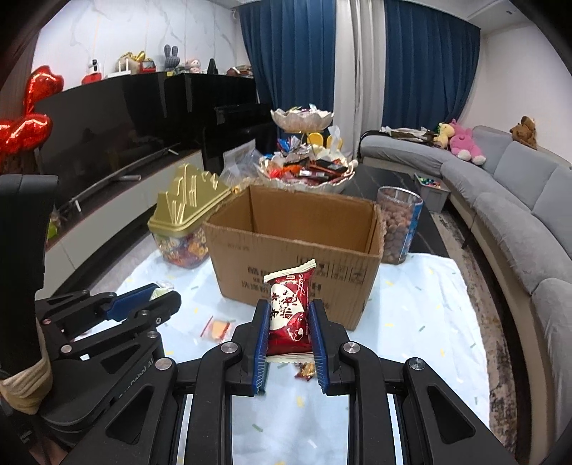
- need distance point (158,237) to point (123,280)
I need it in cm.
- approximately 86.4 centimetres
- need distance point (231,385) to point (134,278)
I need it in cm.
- approximately 46.2 centimetres
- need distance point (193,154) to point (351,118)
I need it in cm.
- approximately 175.2 centimetres
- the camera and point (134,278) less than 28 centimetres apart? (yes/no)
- no
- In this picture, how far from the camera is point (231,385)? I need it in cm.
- approximately 6.3 centimetres
